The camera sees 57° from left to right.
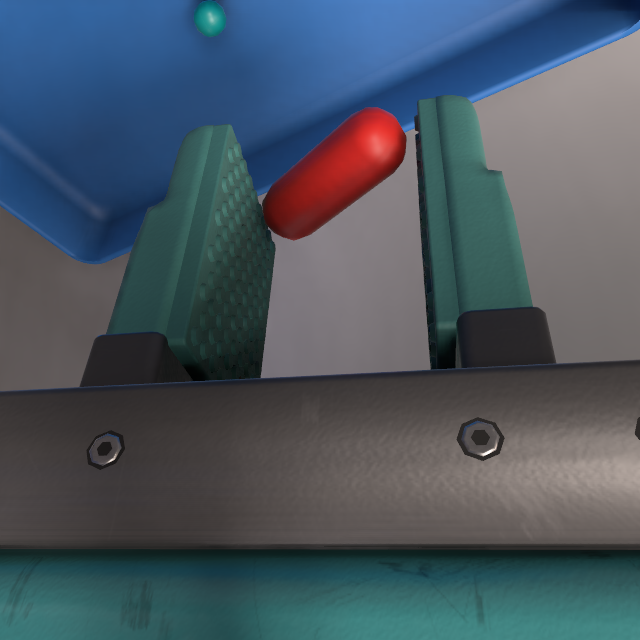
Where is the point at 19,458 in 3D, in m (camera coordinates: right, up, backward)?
(-0.036, -0.017, -0.071)

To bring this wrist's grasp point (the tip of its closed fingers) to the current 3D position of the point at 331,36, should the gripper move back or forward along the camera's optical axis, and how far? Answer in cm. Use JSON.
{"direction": "forward", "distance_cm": 6.0}

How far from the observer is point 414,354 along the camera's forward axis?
0.350 m

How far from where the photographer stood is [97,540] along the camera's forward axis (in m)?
0.063

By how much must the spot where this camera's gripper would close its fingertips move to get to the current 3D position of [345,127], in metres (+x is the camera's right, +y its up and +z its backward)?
(0.001, 0.006, 0.020)

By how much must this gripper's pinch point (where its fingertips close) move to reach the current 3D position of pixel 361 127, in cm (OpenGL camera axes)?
(0.4, 0.5, 2.3)

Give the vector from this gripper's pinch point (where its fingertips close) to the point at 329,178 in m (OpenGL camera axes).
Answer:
(-0.002, -0.003, 0.017)

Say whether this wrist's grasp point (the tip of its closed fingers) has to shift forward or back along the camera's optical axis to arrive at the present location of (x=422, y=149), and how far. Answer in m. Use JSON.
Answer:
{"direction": "back", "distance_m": 0.027}

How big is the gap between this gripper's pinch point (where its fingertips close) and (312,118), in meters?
0.093

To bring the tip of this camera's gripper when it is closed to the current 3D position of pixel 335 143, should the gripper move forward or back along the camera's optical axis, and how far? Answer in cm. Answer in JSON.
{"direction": "back", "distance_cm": 1.9}

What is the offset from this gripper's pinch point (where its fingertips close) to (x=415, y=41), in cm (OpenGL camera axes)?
(2.7, 6.0, -6.0)

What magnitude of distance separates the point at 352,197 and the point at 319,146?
0.012 metres

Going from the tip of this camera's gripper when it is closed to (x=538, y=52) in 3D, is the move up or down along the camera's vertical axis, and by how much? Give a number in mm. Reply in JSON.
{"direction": "up", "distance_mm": 47}

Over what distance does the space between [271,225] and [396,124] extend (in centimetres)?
3.3

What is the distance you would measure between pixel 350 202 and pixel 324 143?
0.012 metres

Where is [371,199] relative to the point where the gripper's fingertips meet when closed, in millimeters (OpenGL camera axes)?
(18, 21, -121)

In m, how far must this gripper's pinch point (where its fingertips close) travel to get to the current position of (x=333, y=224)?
0.135

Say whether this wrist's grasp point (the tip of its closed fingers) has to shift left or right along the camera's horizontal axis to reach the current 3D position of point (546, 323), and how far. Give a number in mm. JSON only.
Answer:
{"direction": "right", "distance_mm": 26}

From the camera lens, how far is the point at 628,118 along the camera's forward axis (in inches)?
8.33

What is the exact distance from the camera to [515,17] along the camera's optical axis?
0.179 m
